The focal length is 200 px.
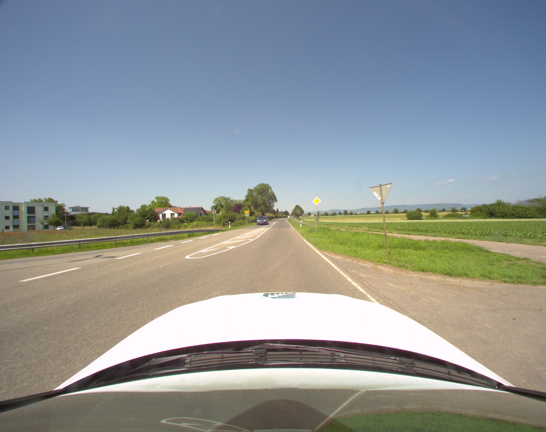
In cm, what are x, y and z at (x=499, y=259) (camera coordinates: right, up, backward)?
(834, -166, -765)

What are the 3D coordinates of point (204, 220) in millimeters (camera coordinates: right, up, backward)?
(-20480, -1568, -57533)

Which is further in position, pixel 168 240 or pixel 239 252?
pixel 168 240

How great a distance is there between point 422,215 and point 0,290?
8540 cm

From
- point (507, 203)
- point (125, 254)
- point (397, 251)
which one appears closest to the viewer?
point (397, 251)

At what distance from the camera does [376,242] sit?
37.7 ft

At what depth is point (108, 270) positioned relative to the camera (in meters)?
6.60

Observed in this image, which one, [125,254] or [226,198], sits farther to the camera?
[226,198]

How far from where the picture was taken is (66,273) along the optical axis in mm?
6616

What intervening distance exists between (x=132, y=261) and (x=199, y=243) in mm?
5348

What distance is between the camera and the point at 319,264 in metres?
6.29

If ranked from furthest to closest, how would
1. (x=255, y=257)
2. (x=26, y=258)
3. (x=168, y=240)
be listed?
(x=168, y=240)
(x=26, y=258)
(x=255, y=257)

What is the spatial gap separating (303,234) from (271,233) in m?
3.23

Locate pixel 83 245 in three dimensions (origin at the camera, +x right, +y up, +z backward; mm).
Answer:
(-12585, -1938, -13303)

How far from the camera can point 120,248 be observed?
13.3 metres

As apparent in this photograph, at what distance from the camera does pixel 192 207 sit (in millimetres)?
73493

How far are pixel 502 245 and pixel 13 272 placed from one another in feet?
74.0

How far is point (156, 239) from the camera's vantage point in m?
16.4

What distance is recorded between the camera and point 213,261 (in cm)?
709

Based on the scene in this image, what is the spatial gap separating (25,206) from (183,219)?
4997 cm

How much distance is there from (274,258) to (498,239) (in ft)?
52.0

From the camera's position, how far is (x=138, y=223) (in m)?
56.9

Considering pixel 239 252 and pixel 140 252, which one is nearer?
pixel 239 252
